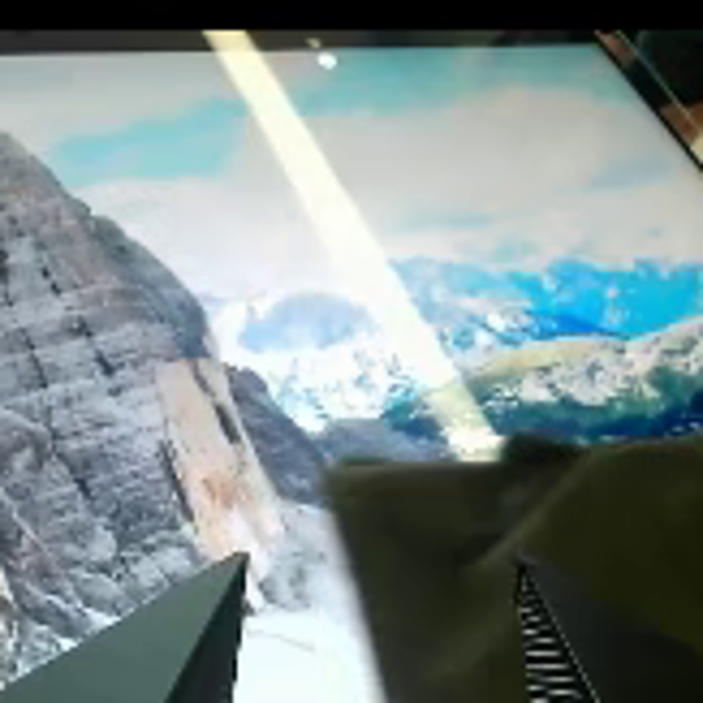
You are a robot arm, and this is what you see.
How far does the point at [62, 360] lie from the point of view of this shot?

about 68.2 cm

Report the depth value at the point at [472, 381].

about 79.4 cm

What is the depth value of the point at [40, 381]?

about 66.7 cm

